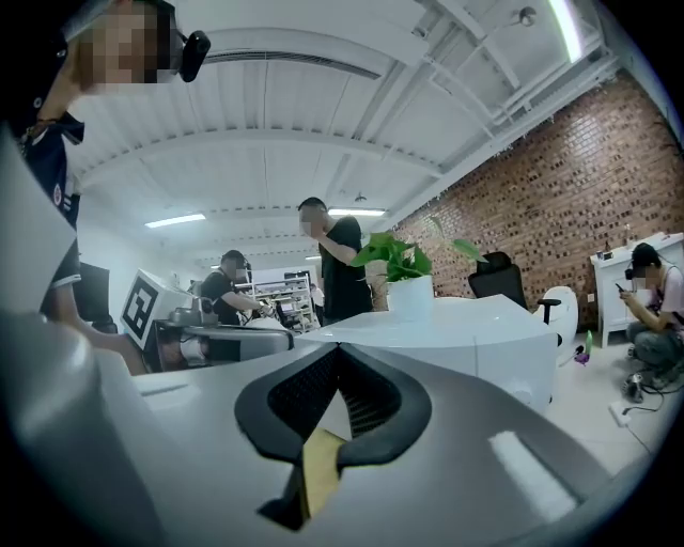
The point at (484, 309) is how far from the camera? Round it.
0.2 m
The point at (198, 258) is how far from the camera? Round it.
4.1 m
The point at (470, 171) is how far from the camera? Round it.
1.9 m
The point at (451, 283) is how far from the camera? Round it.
2.6 m
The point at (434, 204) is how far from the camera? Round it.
2.7 m
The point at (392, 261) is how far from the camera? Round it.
0.3 m
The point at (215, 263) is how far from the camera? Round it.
4.4 m
